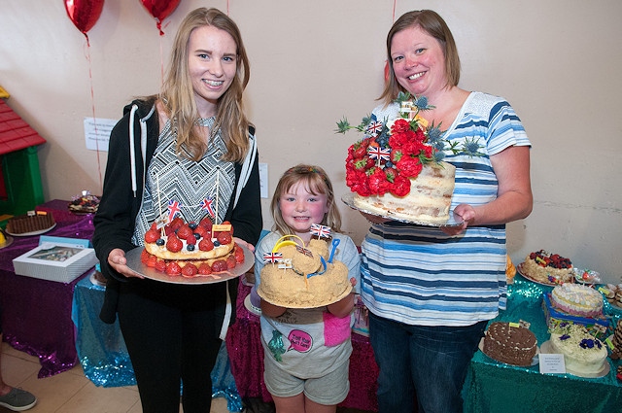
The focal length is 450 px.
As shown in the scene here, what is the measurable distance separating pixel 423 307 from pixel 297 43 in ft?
7.26

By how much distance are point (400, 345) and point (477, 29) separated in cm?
204

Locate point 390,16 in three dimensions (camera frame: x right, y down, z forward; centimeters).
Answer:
(51, -123, 290)

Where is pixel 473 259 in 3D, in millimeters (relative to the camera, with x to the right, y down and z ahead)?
(565, 185, 1559)

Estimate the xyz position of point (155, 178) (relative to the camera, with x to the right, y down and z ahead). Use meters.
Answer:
(-0.56, -0.10, 1.63)

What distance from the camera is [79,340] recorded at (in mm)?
3055

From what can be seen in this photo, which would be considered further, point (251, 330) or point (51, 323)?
point (51, 323)

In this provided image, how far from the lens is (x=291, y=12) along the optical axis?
3109mm

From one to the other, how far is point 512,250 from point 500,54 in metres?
1.30

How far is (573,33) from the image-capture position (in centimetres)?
263

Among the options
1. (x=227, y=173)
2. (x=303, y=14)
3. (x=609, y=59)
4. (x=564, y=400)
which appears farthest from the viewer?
(x=303, y=14)

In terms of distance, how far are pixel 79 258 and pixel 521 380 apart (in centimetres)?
278

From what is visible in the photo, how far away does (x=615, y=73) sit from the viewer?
2.62 m

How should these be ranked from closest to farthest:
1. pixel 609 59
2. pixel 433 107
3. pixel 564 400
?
pixel 433 107 → pixel 564 400 → pixel 609 59

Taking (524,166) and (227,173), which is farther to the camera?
(227,173)

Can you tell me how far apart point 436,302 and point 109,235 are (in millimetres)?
1184

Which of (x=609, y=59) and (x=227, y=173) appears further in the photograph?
(x=609, y=59)

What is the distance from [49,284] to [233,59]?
7.43ft

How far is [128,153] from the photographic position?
5.13ft

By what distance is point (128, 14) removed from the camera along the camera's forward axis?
3504 mm

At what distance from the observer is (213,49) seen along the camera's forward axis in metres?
1.63

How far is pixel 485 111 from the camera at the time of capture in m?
1.51

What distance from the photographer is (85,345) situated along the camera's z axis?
305 centimetres
